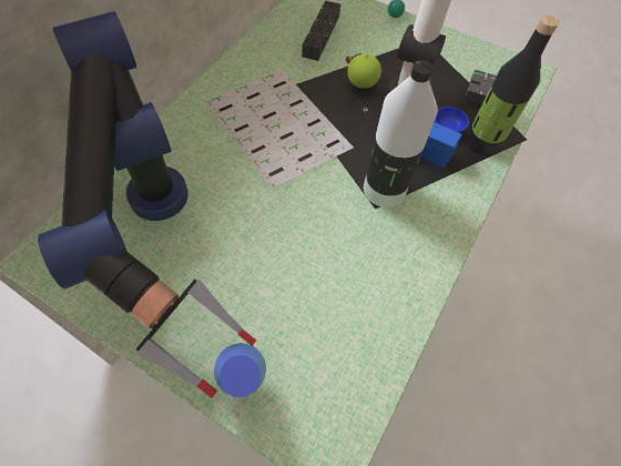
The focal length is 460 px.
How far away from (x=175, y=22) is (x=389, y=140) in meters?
0.60

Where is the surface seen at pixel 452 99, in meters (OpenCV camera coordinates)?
(0.339, -0.319, 1.091)

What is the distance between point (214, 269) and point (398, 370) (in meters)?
0.37

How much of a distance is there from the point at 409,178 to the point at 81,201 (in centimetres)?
56.1

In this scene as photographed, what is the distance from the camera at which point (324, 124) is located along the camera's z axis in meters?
1.03

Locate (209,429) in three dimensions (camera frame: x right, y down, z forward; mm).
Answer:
(-323, 626, 1454)

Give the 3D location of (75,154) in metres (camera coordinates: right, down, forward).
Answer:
(-0.342, -0.114, 0.654)

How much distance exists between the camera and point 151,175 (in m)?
0.81

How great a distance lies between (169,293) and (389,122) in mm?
435

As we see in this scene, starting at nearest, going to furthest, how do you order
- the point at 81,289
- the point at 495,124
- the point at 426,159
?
1. the point at 81,289
2. the point at 495,124
3. the point at 426,159

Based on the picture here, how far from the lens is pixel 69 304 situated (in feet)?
2.61

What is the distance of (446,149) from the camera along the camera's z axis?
0.94m

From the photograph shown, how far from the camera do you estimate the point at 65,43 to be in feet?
2.17

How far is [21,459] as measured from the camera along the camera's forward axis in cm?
138.5

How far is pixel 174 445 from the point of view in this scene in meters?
1.43

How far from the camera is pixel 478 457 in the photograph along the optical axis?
4.769 feet

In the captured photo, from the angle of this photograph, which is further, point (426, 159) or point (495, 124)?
point (426, 159)

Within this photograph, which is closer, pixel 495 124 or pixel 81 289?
pixel 81 289

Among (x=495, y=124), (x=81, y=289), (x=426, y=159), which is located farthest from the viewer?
(x=426, y=159)

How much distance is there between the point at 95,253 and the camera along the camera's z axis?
24.96 inches

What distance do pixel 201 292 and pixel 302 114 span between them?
21.16 inches

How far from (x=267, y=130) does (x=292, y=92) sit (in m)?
0.13
